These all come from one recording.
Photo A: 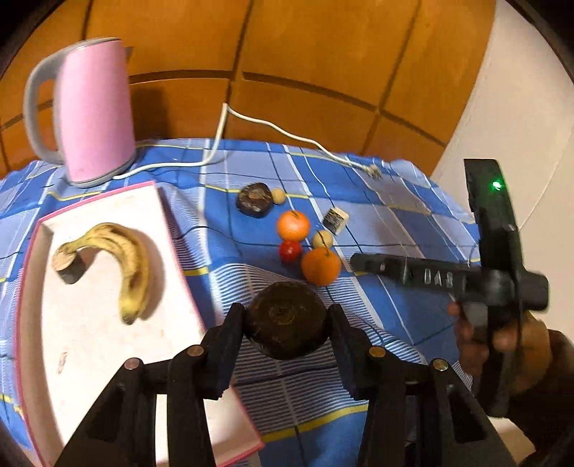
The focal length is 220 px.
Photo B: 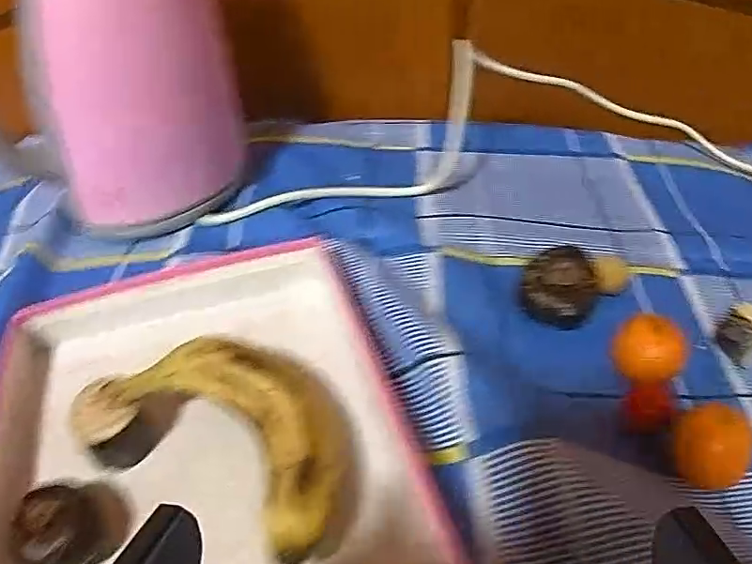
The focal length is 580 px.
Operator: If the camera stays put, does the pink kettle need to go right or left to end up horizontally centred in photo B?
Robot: right
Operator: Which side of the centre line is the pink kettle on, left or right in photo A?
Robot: left
